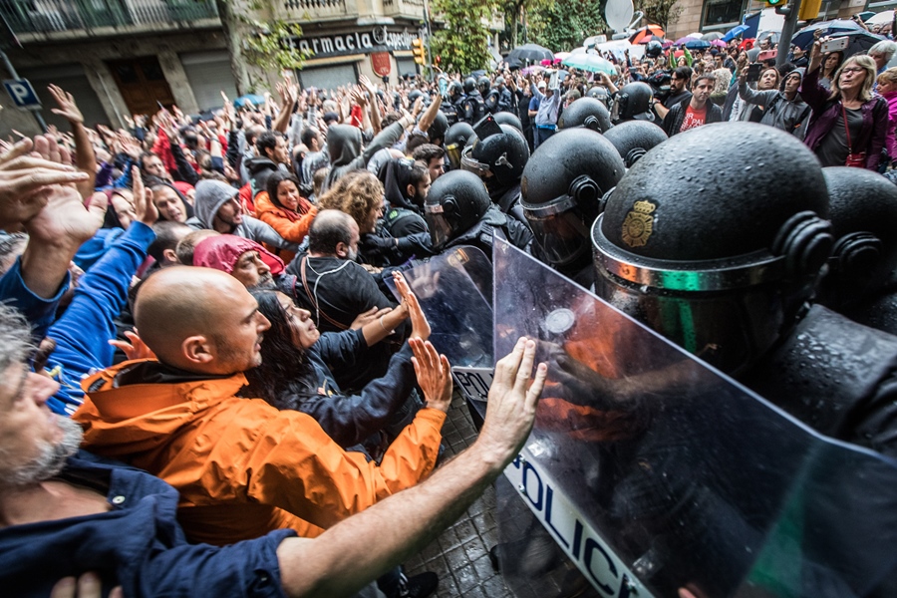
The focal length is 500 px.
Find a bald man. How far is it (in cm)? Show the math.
Location: (235, 431)
Edge pixels: (110, 368), (391, 493)
Span in pixels = sqrt((391 - 110)**2 + (493 - 368)**2) = 308 px
True span ~ 56.6 cm
Distance from the camera = focal length * true span / span in pixels = 500 * 56.6 / 308 = 91.9 cm
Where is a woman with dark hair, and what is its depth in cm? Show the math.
Location: (315, 378)
Edge pixels: (263, 342), (419, 406)
Span in pixels = sqrt((419 - 263)**2 + (406 - 342)**2) = 169 px
True span ~ 43.1 cm
Distance from the camera = focal length * true span / span in pixels = 500 * 43.1 / 169 = 127.5 cm
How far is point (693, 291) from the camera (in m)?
0.789
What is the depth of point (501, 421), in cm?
84.7
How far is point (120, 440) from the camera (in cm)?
86.3
